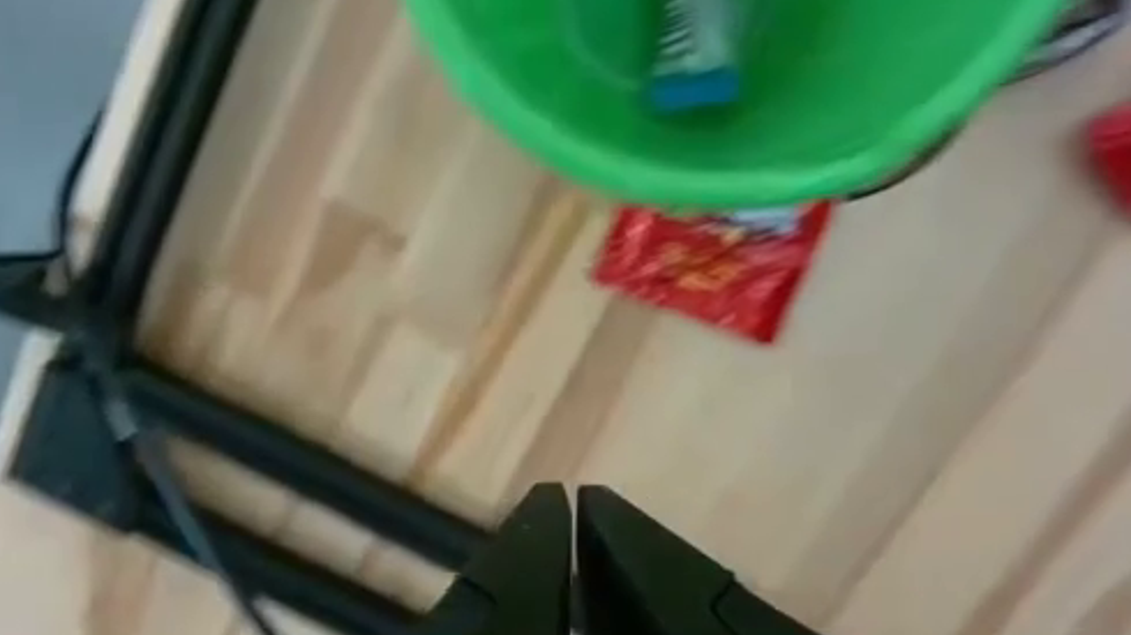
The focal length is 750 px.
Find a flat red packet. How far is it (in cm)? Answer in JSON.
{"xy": [712, 259], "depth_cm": 30.8}
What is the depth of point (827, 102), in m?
0.227
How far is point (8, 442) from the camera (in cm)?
34.1
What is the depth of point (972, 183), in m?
0.302
